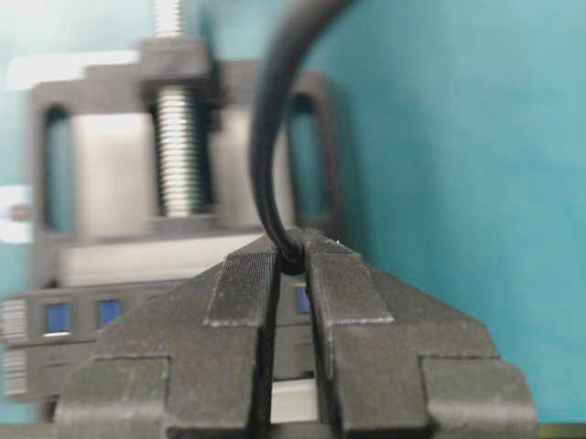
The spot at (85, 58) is 0.0 cm above the table.
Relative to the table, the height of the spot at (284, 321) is 5.6 cm.
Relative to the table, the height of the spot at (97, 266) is 5.5 cm.
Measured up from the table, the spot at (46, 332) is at 5.7 cm.
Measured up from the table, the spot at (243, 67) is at 2.7 cm.
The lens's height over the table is 31.4 cm.
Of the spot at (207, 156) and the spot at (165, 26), the spot at (207, 156) is lower.
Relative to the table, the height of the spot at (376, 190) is 0.0 cm.
